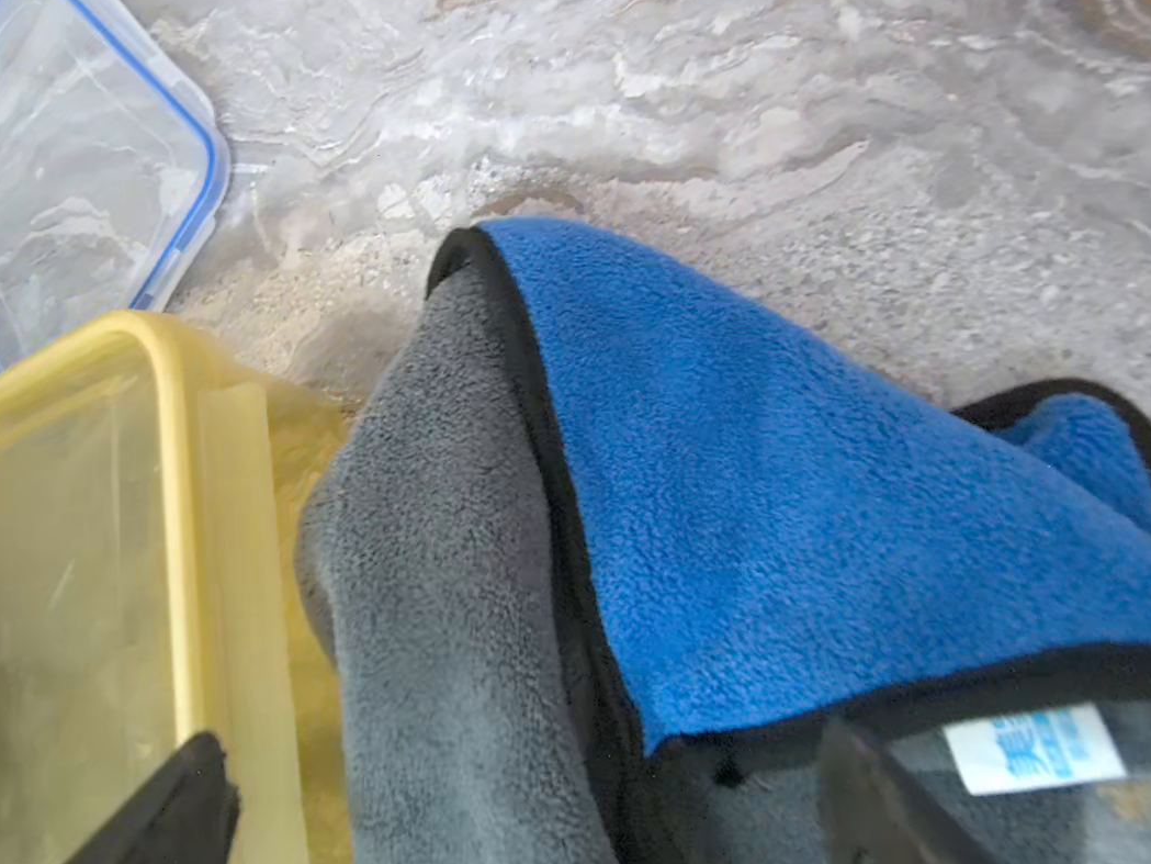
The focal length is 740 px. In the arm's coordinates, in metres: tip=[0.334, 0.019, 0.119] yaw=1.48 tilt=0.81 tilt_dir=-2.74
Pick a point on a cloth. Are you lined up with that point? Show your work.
Cloth: at (718, 505)
Going straight down, the gripper lands at: (694, 680)
Error right in the picture: about 0.006 m
Error up in the picture: about 0.036 m
Picture right, in the arm's axes = (cos(yaw), sin(yaw)) = (cos(1.48), sin(1.48)) = (0.091, 0.996)
Picture up, in the arm's axes = (-sin(yaw), cos(yaw)) = (-0.996, 0.091)
Move = error right * picture right + error up * picture up = 0.006 * (0.091, 0.996) + 0.036 * (-0.996, 0.091) = (-0.035, 0.009) m
Goal = tip + move = (0.334, 0.019) + (-0.035, 0.009) = (0.299, 0.028) m
Distance to move = sqrt((-0.035)^2 + 0.009^2) = 0.036 m
Lined up (within 0.02 m)? 0.036 >= 0.02, so no
